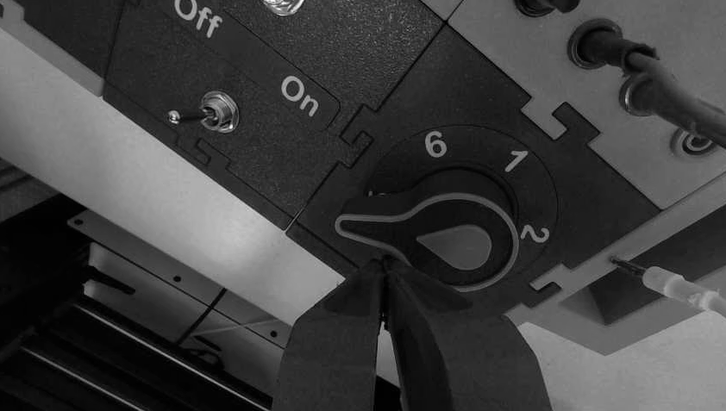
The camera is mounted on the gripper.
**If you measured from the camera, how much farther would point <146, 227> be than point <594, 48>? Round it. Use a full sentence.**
Seen from the camera, point <146, 227> lies further off than point <594, 48> by about 22 cm.

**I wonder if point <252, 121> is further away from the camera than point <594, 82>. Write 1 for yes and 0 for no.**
1

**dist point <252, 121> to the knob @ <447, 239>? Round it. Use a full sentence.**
Measured in 3D, the distance from point <252, 121> to the knob @ <447, 239> is 9 cm.

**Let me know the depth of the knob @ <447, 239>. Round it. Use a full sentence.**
As far as I can tell, the knob @ <447, 239> is 13 cm from the camera.

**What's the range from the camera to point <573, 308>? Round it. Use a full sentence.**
The camera is separated from point <573, 308> by 16 cm.

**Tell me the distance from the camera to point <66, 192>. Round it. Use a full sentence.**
Relative to the camera, point <66, 192> sits at a depth of 32 cm.

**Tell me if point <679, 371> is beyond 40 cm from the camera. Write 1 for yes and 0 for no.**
0

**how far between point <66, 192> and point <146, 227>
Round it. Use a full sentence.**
Measured point to point, point <66, 192> and point <146, 227> are 8 cm apart.

